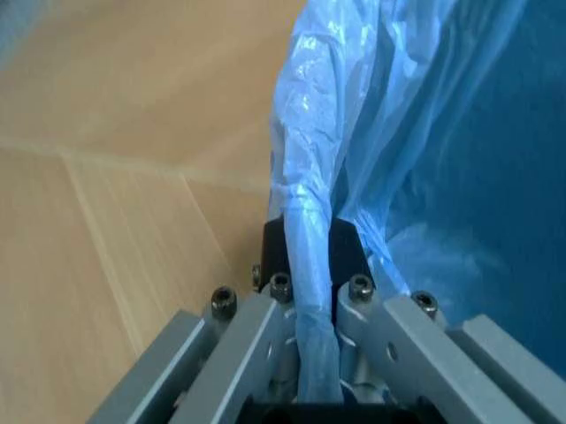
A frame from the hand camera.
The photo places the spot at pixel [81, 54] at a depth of 20 in.
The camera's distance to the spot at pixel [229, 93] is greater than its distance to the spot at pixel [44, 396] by 7 in.
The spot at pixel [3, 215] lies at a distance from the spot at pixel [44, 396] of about 8 in.
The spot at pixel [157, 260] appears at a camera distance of 15 in.
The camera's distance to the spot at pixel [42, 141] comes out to 17 in.
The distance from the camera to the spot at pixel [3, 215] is 15 in.
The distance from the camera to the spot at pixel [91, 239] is 15 in.
